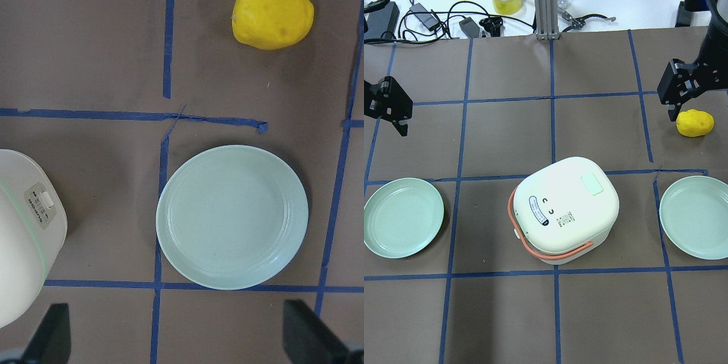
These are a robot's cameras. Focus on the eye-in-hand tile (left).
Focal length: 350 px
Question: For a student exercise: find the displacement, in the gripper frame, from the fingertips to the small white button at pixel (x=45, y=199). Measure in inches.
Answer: left: 5.0 inches, then up: 0.7 inches, then forward: 9.3 inches

